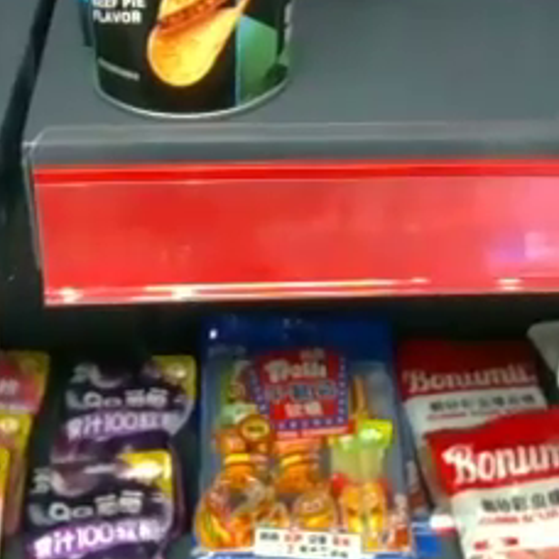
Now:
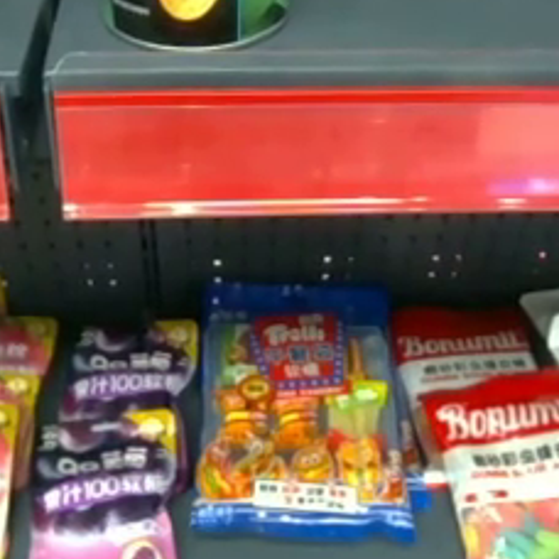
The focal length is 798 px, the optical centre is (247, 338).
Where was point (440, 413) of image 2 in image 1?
[446, 454]
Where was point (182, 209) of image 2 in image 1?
[173, 293]
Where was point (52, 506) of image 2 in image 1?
[44, 554]
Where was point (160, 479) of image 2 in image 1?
[156, 525]
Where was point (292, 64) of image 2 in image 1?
[297, 130]
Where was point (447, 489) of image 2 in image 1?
[455, 535]
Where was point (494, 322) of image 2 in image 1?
[501, 355]
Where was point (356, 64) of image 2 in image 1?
[367, 130]
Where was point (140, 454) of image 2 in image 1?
[136, 499]
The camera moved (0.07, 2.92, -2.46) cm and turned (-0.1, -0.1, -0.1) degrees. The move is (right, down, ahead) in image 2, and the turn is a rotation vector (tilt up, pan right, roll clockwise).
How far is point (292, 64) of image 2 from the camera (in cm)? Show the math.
Match in image 1: (297, 130)
Lens distortion: small
Corrected for the turn = (297, 130) rotated by (0.1, 0.1, 0.1) degrees = (299, 129)
Shift in y = 129 - 64 = 65 px
Pixels from centre = 129 - 338 = -209 px
Depth = (focal length · move down - pixels from centre · move ahead) / shift = (798 · 2.92 - (-209) · (-2.46)) / 65 = (2330.16 - 514.14) / 65 = 1816.02 / 65 = 27.9 cm
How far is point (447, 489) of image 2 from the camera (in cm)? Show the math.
Match in image 1: (455, 535)
Lens distortion: small
Corrected for the turn = (455, 535) rotated by (0.1, 0.1, 0.1) degrees = (456, 534)
Shift in y = 534 - 489 = 45 px
Pixels from centre = 534 - 338 = 196 px
Depth = (focal length · move down - pixels from centre · move ahead) / shift = (798 · 2.92 - 196 · (-2.46)) / 45 = (2330.16 - (-482.16)) / 45 = 2812.32 / 45 = 62.5 cm
